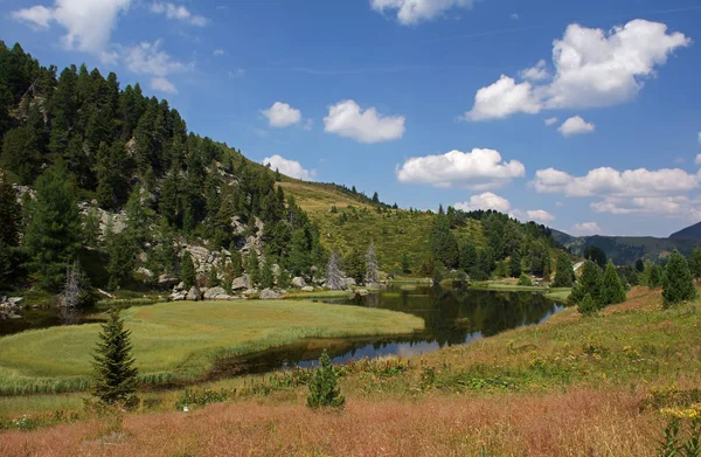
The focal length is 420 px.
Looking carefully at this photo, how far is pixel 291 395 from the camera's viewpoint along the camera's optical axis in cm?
2256

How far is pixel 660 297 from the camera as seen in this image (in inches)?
1868

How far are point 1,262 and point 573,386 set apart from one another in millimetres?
84914

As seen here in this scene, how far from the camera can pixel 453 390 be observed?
62.3ft

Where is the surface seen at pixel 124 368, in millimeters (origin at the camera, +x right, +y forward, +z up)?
(-12730, 23719, -7895)

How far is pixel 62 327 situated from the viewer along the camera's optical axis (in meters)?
47.0

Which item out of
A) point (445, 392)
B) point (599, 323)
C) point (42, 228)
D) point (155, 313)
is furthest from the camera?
point (42, 228)

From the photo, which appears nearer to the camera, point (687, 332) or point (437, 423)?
point (437, 423)

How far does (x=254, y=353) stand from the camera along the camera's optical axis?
146 ft

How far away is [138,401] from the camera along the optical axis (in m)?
24.7

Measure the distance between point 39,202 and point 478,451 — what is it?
95.5 metres

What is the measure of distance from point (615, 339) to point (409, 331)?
33401mm

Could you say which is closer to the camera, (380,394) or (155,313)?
(380,394)

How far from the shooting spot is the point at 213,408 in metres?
19.7

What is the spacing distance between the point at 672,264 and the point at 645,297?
1540 centimetres

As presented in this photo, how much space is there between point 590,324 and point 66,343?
47584mm

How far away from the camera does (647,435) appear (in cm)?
748

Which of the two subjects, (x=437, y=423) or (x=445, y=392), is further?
(x=445, y=392)

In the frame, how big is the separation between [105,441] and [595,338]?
2730 centimetres

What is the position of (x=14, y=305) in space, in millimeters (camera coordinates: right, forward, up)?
(-52831, 66250, -12128)

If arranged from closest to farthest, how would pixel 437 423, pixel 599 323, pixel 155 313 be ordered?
pixel 437 423, pixel 599 323, pixel 155 313

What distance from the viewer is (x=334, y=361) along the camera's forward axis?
4059 cm

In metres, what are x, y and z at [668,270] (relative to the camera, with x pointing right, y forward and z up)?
(28.98, 38.34, -3.83)
